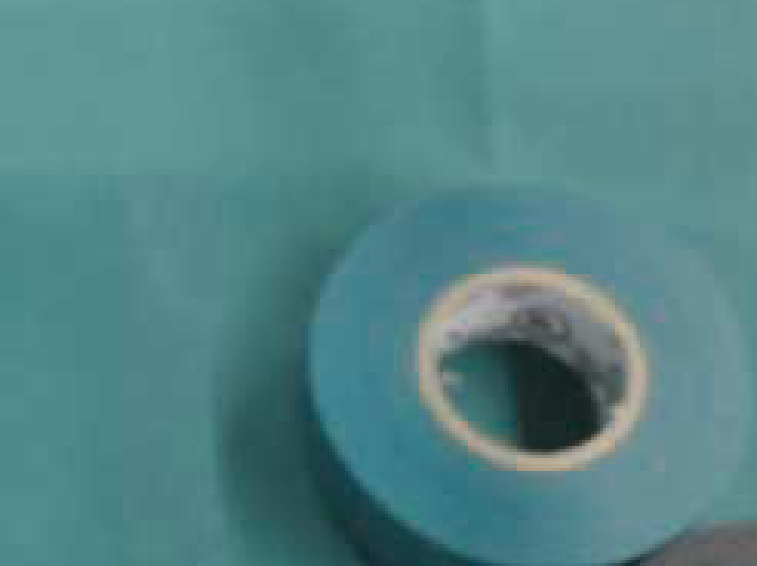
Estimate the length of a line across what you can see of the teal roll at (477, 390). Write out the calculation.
Real size ≈ 6.9 cm
Edge pixels: (312, 390), (749, 390)
Size in the image = 749 - 312 = 437 px
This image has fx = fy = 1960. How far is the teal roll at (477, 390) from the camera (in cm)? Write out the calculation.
Depth = focal length * real size / size in the image = 1960 * 6.9 / 437 = 30.9 cm
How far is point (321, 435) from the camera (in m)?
0.308
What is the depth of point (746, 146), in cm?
35.2
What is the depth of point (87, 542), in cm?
31.7
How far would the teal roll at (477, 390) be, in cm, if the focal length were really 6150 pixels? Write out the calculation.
Depth = focal length * real size / size in the image = 6150 * 6.9 / 437 = 97.1 cm
